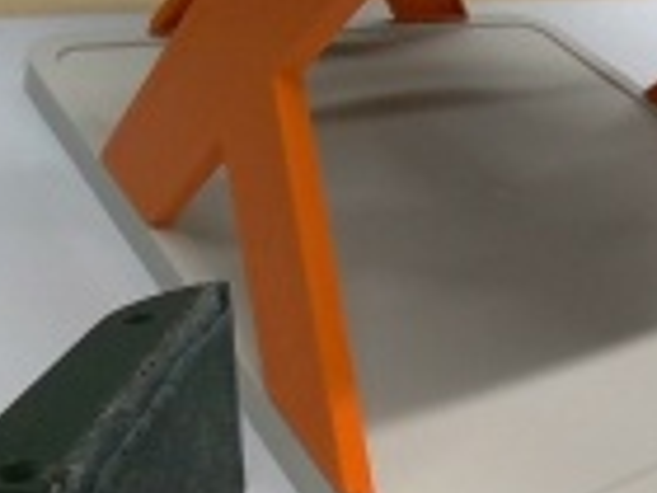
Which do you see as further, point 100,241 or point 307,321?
point 100,241

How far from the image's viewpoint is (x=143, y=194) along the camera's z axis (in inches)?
11.29

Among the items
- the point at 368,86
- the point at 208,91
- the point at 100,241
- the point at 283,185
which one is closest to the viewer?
the point at 283,185

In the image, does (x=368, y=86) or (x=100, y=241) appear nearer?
(x=100, y=241)

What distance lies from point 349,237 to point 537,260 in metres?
0.058

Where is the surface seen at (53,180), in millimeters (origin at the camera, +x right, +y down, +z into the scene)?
(-80, -19, 325)

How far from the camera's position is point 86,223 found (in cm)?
30.9

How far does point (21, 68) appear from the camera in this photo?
0.377 meters

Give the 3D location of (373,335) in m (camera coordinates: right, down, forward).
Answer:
(0.012, 0.023, 0.266)

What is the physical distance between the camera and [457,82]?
1.319ft

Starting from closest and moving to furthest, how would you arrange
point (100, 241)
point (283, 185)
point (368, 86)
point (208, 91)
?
point (283, 185) → point (208, 91) → point (100, 241) → point (368, 86)

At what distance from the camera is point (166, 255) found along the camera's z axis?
281 mm

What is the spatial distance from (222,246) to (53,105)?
91 mm

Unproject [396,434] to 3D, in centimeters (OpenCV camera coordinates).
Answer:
(1.6, 4.4, 23.7)

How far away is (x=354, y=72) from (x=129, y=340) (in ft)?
1.029

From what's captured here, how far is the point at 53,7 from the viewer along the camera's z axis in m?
0.468

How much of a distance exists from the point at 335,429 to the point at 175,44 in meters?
0.099

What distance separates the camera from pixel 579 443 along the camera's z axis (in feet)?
0.801

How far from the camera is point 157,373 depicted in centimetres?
8.4

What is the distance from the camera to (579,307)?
0.290 meters

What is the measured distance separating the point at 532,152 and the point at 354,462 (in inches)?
7.15

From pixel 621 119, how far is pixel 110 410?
1.173ft
